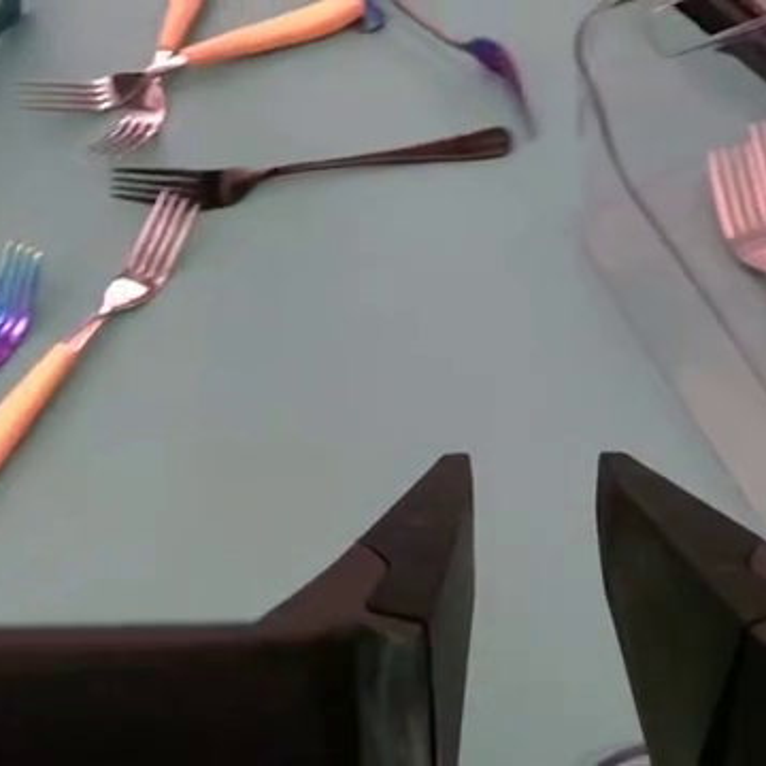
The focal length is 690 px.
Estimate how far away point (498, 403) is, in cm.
31.2
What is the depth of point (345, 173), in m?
0.372
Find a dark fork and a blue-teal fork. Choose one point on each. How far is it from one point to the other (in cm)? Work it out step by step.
Dark fork: pixel (218, 188), depth ≈ 36.8 cm
Blue-teal fork: pixel (9, 286), depth ≈ 34.4 cm
Difference across the image ≈ 11.2 cm
Depth difference = 36.8 - 34.4 = 2.4 cm
Straight-line distance = sqrt(difference across the image^2 + depth difference^2) = sqrt(11.2^2 + 2.4^2) = 11.5 cm
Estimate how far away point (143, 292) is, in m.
0.344
